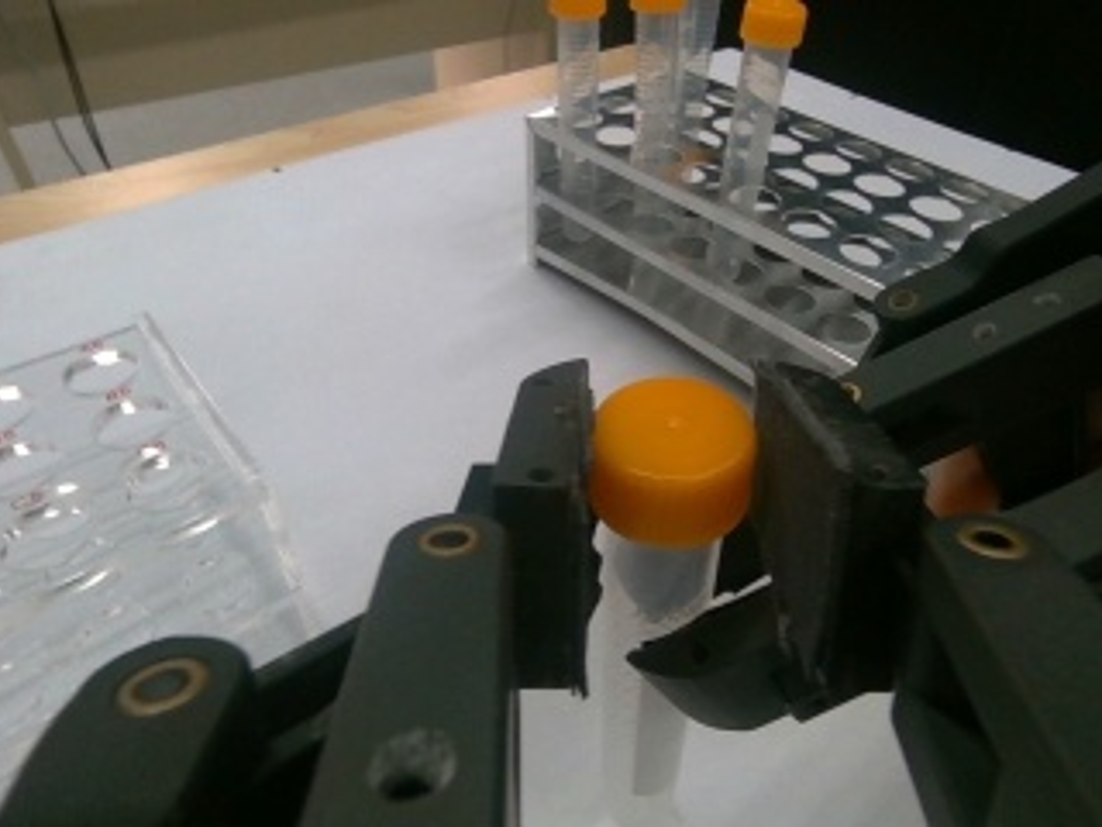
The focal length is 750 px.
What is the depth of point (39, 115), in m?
1.283
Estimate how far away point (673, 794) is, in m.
0.171
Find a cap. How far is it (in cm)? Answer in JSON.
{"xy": [673, 449], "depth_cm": 9.5}
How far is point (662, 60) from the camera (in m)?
0.297
